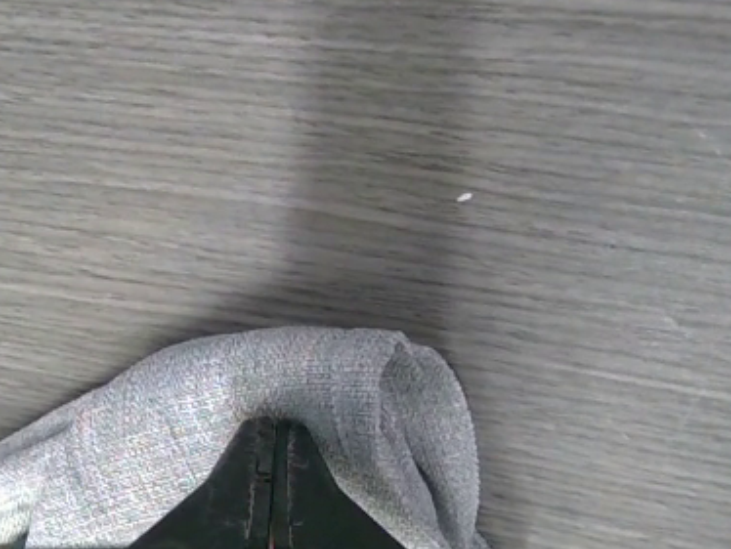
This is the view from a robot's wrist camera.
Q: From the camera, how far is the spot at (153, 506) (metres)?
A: approximately 0.150 m
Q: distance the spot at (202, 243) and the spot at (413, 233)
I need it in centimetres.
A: approximately 4.4 cm
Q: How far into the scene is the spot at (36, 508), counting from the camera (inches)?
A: approximately 6.6 in
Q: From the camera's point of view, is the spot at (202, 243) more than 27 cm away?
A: no
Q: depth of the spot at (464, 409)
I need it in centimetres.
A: approximately 15.7 cm
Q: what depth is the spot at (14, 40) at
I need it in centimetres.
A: approximately 14.8 cm
